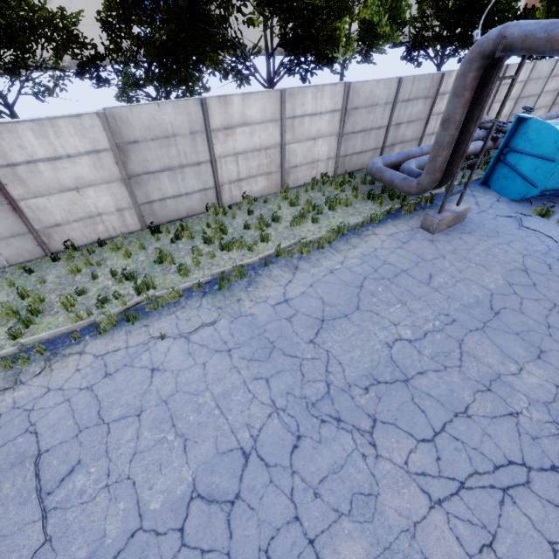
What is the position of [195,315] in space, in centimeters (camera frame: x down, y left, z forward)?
(90, 209, 693)

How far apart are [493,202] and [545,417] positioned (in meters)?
9.22

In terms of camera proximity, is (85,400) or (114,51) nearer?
(85,400)

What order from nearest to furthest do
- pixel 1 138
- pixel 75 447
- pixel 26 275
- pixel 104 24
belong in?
pixel 75 447, pixel 1 138, pixel 26 275, pixel 104 24

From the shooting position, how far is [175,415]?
5168mm

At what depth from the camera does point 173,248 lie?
9109mm

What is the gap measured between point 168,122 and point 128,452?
28.3ft

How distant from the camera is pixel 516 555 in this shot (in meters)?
3.76

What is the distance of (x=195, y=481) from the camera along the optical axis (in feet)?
14.5

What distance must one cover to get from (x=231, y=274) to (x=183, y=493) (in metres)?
5.12

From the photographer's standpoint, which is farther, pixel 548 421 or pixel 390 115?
pixel 390 115

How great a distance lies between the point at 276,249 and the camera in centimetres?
846

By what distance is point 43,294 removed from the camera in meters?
7.56

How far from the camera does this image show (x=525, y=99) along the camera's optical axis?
18.1 metres

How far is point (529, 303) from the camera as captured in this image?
23.5 feet

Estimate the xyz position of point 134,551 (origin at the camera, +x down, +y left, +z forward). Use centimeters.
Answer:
(372, 198, 382)

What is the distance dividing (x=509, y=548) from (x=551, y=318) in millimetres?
5335

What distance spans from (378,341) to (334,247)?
370 cm

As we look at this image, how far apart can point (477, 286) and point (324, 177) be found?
7770 millimetres

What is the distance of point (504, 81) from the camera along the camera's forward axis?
52.2 feet

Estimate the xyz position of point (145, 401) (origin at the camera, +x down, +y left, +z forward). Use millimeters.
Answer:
(2340, 2575, 5367)

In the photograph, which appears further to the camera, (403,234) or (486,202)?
(486,202)

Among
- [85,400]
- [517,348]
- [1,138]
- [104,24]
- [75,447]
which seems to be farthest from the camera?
[104,24]
